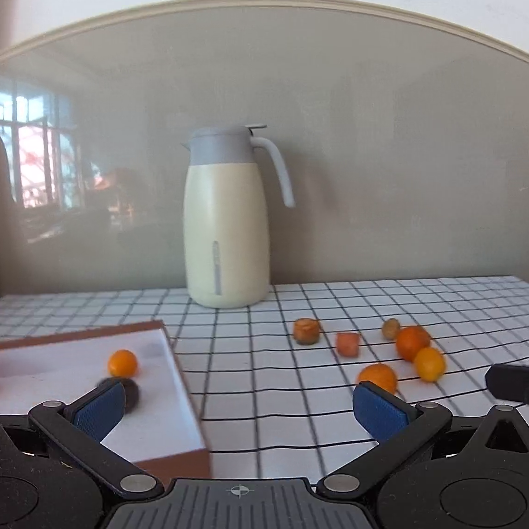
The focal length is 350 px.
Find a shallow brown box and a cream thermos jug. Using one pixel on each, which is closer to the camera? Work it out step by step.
Shallow brown box: pixel (190, 397), depth ≈ 25.9 cm
Cream thermos jug: pixel (225, 221), depth ≈ 49.6 cm
Comparison: 25.9 < 49.6
Answer: shallow brown box
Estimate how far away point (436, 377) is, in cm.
31.4
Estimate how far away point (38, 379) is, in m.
0.345
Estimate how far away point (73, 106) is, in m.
0.561
